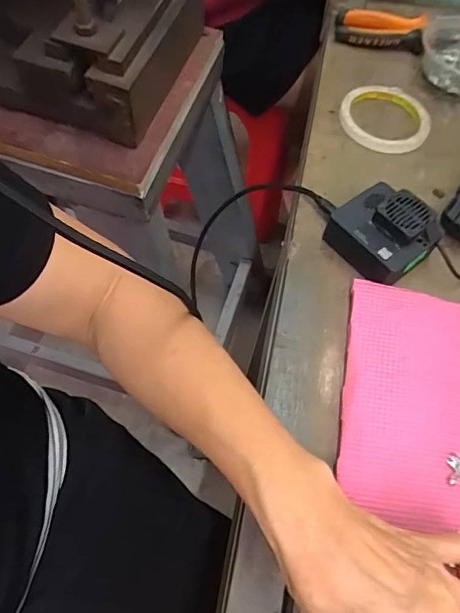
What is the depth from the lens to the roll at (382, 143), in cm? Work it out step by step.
Opposite edges: (339, 119), (430, 119)
Physical span across the view ≈ 10.0 cm
Span in pixels = 430 - 339 = 91 px
Focal length ≈ 470 px
Distance = focal length * physical span / span in pixels = 470 * 10.0 / 91 = 51.6 cm
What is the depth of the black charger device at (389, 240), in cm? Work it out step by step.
Opposite edges: (417, 196), (349, 265)
Physical span across the view ≈ 8.5 cm
Span in pixels = sqrt((417 - 349)^2 + (265 - 196)^2) = 97 px
Distance = focal length * physical span / span in pixels = 470 * 8.5 / 97 = 41.2 cm
